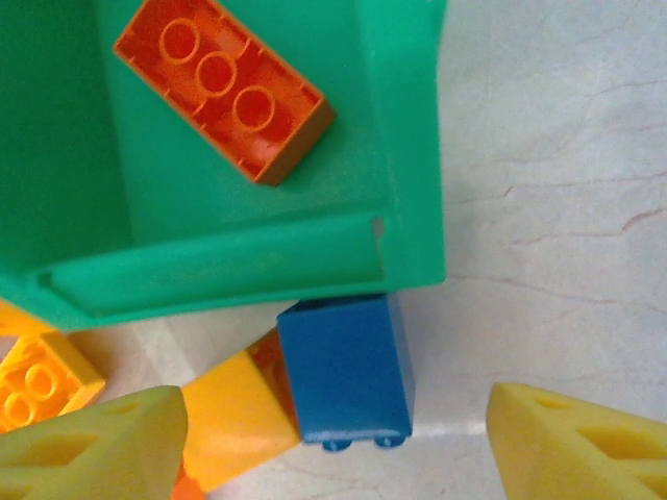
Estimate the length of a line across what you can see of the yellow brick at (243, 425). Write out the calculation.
Physical size ≈ 3.1 cm
Edges: (213, 369), (263, 461)
Size in pixels = √((263 − 213)² + (461 − 369)²) = 105 px
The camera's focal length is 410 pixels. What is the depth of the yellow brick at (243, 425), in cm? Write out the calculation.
Distance = focal length × physical size ÷ size in pixels = 410 × 3.1 ÷ 105 = 12.1 cm
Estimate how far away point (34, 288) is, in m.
0.110
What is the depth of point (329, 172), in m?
0.136
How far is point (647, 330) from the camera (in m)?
0.121
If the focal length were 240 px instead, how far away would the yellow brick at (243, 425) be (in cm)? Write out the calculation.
Distance = focal length × physical size ÷ size in pixels = 240 × 3.1 ÷ 105 = 7.1 cm
